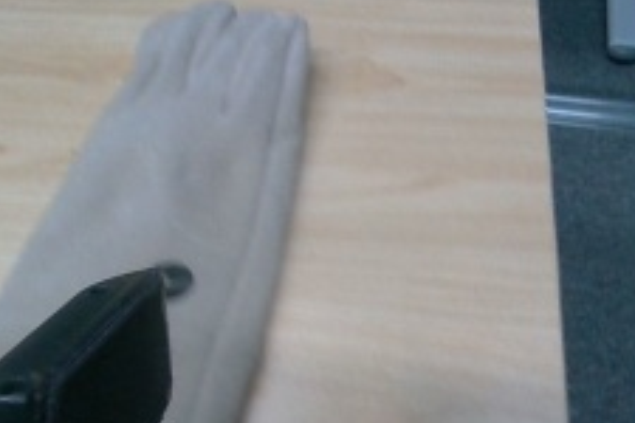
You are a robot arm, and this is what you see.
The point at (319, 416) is 0.0cm above the table.
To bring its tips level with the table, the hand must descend 7.2cm.
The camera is 16.6cm above the table.
